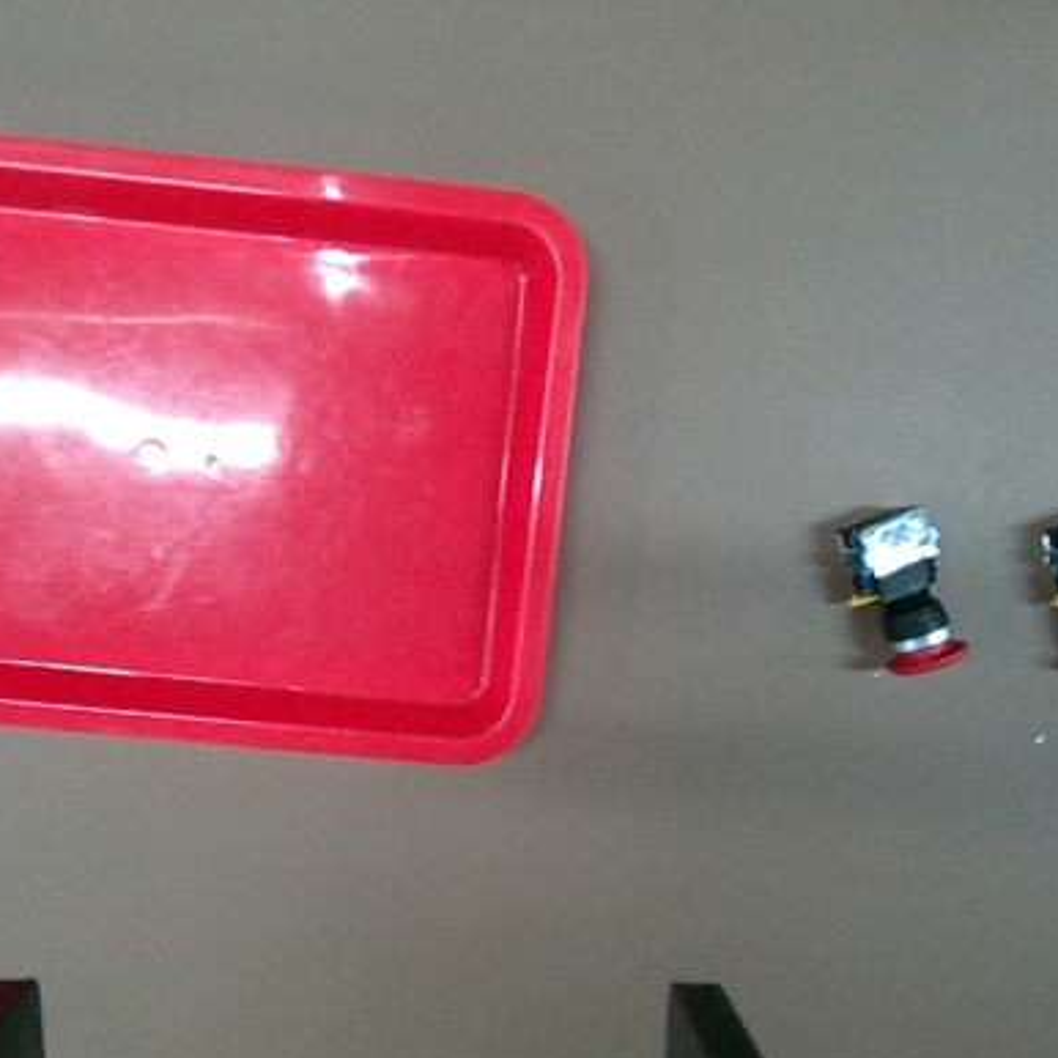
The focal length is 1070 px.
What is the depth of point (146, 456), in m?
0.51
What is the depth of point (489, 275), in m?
0.50
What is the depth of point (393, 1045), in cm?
55.7
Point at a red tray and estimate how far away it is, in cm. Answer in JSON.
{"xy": [204, 439], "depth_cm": 51.0}
